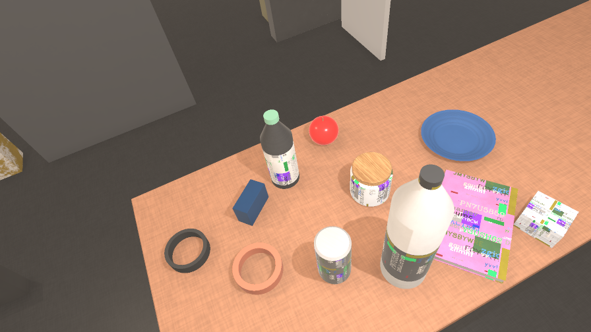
[request] Using depth, how far is the bottle near <279, 151> from the book near <479, 226>? Tell me briefly.
[reply] Just about 43.3 cm.
[request] How far away does the book near <479, 226> sit from the point where this was shot? Tell me briefly.
[reply] Around 72.0 cm.
[request] If you stretched a string from the box near <545, 219> straight to the spot at <419, 47>, how long would it be? Tell me briefly.
[reply] Best guess: 185.2 cm.
[request] Please give distance of the spot at <505, 101> from the spot at <228, 286>. Answer in a sentence.
[reply] It's about 83.6 cm.
